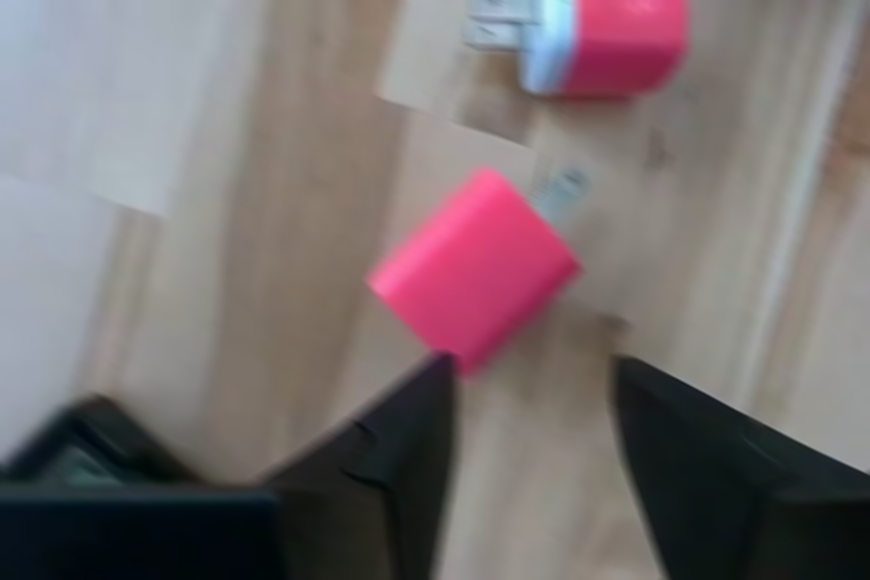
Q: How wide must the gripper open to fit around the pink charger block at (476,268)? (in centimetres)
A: 4cm
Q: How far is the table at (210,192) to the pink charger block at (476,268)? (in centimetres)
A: 8cm
